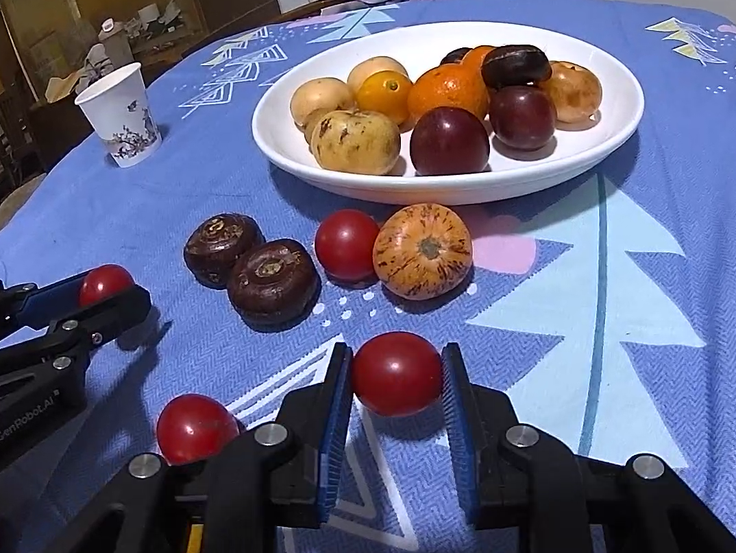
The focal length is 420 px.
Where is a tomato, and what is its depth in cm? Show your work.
Location: (397, 368)
Endpoints: (396, 332), (396, 416)
Size in the image = 416 − 332 = 84 px
Physical size ≈ 2.4 cm
Depth = focal length × physical size / size in the image = 420 × 2.4 / 84 = 12.0 cm
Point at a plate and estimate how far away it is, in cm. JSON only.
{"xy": [511, 173], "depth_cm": 16.8}
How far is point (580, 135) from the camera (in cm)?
23.4
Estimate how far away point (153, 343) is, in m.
0.184
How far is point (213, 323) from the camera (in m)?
0.189
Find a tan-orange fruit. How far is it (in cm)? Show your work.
Location: (423, 247)
Endpoints: (373, 251), (471, 251)
Size in the image = 471 − 373 = 98 px
Physical size ≈ 3.9 cm
Depth = focal length × physical size / size in the image = 420 × 3.9 / 98 = 16.7 cm
